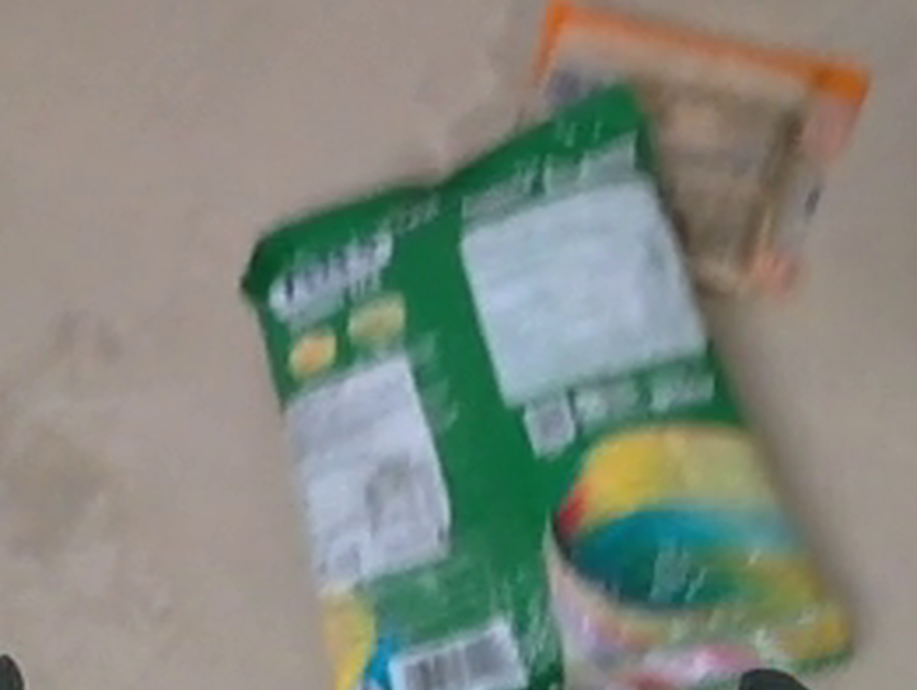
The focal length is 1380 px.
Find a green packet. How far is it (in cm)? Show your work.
Pixel: (537, 499)
Edges: (297, 465), (722, 376)
Apparent span = sqrt((722 - 297)^2 + (465 - 376)^2) = 434 px
Physical span: about 12.2 cm
Distance from the camera = focal length * physical span / apparent span = 1380 * 12.2 / 434 = 38.8 cm
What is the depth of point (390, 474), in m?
0.386
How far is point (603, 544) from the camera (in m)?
0.351
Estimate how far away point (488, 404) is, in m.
0.378
